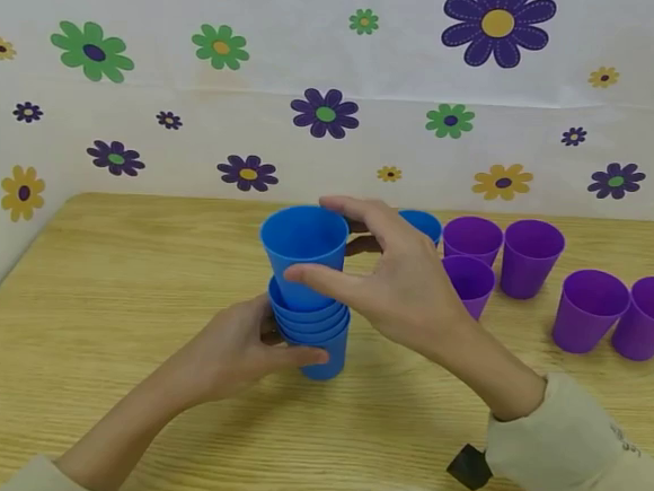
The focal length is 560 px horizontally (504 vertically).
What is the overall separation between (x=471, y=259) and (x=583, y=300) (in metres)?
0.110

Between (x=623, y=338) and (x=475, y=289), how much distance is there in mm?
151

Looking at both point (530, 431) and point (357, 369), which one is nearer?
point (530, 431)

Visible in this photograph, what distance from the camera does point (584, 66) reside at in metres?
0.497

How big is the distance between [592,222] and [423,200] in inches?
8.39

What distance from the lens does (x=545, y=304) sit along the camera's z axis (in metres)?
0.566

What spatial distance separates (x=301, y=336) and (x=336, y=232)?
10.2 centimetres

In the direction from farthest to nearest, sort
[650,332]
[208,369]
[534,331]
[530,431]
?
[534,331]
[650,332]
[208,369]
[530,431]

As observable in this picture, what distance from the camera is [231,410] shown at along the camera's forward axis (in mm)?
519

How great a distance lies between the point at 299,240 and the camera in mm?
419

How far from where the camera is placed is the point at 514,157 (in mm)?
605

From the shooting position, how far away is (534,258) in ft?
1.790

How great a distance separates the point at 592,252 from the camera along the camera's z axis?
0.616 meters

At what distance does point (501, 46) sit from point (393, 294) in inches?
12.05

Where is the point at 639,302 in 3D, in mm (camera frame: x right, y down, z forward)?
(280, 58, 466)

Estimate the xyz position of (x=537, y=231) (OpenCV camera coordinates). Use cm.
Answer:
(21.3, -1.5, 54.0)

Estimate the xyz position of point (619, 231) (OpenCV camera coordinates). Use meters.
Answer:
(0.356, -0.018, 0.633)

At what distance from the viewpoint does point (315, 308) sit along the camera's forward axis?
44.1 centimetres

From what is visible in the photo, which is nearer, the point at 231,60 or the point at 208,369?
the point at 208,369

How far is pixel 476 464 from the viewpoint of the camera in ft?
1.228

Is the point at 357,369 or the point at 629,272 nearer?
the point at 357,369

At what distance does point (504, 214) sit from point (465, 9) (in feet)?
0.950

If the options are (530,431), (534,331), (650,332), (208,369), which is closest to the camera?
(530,431)
